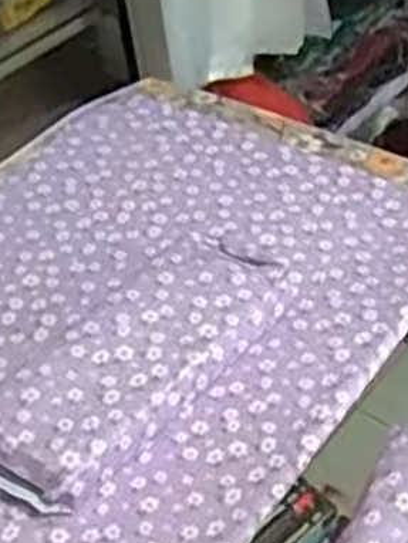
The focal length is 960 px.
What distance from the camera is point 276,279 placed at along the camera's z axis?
58.9 centimetres

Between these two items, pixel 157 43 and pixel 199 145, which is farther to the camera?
pixel 157 43

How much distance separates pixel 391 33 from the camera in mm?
1460

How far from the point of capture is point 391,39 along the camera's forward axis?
57.56 inches

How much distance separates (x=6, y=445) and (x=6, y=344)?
10.1cm

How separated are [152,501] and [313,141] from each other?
1.066 feet

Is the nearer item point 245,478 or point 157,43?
point 245,478

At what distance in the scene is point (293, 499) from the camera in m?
0.700

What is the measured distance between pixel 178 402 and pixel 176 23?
1.803ft

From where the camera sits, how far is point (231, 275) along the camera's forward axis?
22.86 inches

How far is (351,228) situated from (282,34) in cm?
49.8

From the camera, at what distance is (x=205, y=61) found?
1.031m

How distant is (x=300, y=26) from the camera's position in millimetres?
1078

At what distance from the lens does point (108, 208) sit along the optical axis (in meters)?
0.671

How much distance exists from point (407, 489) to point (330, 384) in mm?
115

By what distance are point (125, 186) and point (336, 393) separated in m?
0.240

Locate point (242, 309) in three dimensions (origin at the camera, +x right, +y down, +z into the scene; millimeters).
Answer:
(23, 22, 564)

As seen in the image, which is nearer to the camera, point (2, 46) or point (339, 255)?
point (339, 255)

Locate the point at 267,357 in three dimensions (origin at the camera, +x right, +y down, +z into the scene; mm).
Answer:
(37, 50, 560)

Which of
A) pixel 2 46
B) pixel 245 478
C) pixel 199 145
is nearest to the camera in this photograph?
pixel 245 478

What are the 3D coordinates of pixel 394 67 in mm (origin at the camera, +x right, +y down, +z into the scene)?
(294, -314, 1488)

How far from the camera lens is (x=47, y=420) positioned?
511mm

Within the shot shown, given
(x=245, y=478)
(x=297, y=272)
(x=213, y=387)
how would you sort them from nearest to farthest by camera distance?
1. (x=245, y=478)
2. (x=213, y=387)
3. (x=297, y=272)
